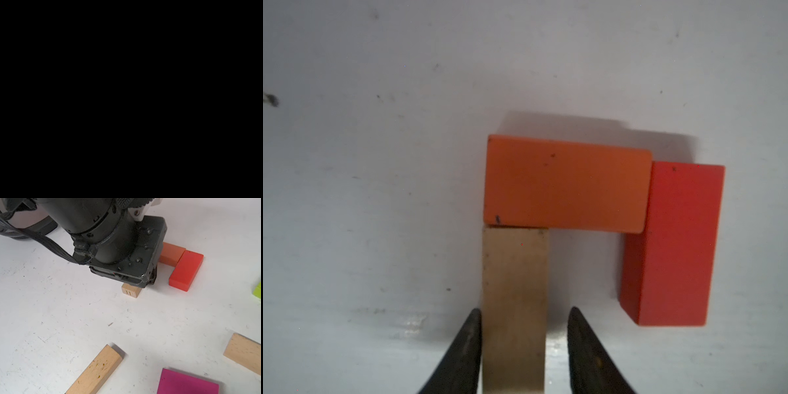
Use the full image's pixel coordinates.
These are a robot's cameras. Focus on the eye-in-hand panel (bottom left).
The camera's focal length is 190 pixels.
From the camera, how far is the magenta block seen at (188, 390) (inches)? about 7.9 inches
does the camera sit more than 6.7 inches from point (243, 265)
True or false? true
Which sits closer to the camera, point (114, 233) or point (2, 256), in this frame? point (114, 233)
What's the distance to point (74, 385) from the camera position (inches)? about 8.7 inches
